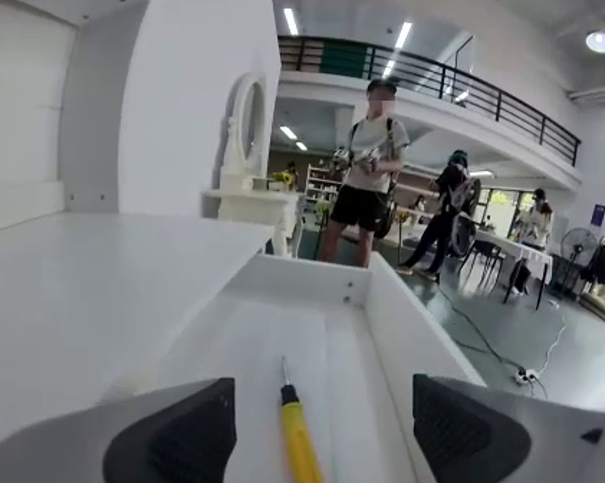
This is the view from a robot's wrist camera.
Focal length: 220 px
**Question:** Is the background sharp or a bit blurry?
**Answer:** A bit blurry

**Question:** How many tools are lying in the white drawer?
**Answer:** One

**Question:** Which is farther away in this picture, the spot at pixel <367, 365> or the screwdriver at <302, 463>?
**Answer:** The spot at pixel <367, 365>.

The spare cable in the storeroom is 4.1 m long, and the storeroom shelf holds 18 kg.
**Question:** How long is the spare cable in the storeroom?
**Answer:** 4.1 m

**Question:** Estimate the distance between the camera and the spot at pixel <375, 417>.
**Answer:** 17.3 centimetres.

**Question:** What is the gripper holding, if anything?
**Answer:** Nothing, it looks empty

